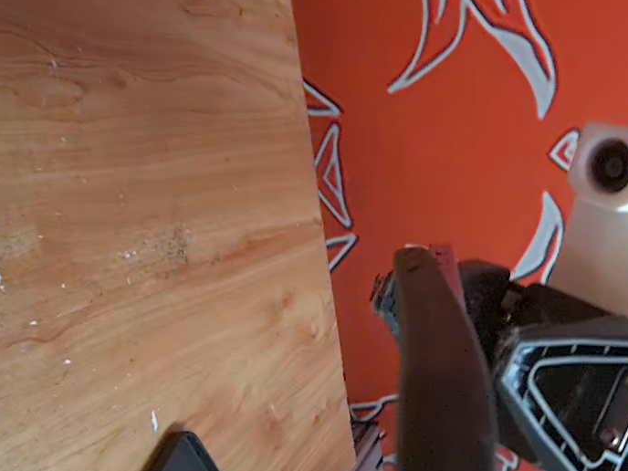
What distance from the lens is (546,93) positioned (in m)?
0.621

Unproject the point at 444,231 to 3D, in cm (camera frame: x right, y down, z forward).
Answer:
(15.4, -0.3, 68.7)

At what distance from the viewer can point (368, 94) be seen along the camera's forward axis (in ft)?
2.292

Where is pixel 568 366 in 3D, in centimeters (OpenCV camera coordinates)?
(9.9, 4.7, 22.1)

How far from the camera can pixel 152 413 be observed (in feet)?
1.286

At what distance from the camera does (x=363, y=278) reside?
28.98 inches

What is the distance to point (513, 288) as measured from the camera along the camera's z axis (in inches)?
10.65

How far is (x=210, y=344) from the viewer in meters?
0.452

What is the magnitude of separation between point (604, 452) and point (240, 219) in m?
0.349

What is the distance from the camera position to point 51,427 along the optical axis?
32.6cm

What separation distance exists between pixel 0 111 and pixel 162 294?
0.134m

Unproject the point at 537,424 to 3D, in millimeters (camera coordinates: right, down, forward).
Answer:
(78, 61, 197)

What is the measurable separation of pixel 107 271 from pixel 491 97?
436 mm

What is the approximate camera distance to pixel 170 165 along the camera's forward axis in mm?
435

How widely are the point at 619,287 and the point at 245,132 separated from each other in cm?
34.6

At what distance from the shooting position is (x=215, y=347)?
457mm

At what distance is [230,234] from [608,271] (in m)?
0.304

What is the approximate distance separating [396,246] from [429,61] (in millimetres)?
193
